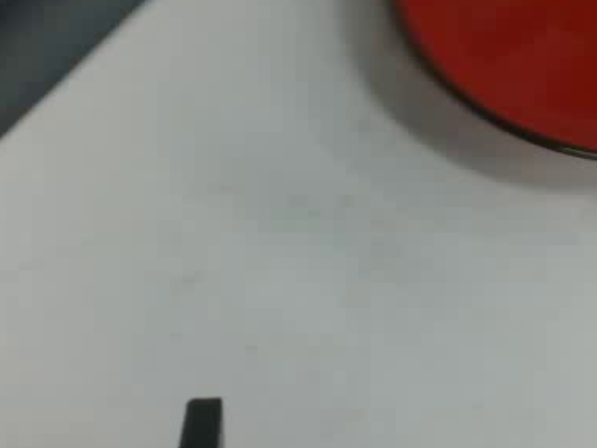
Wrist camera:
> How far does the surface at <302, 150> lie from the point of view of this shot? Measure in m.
0.472 m.
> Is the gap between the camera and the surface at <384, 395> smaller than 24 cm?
No.
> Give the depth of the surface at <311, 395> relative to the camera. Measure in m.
0.430 m.
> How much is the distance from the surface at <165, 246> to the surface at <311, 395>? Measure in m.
0.102 m.
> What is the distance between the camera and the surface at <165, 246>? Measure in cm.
45.8 cm.
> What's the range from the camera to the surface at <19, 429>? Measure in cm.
43.1 cm.
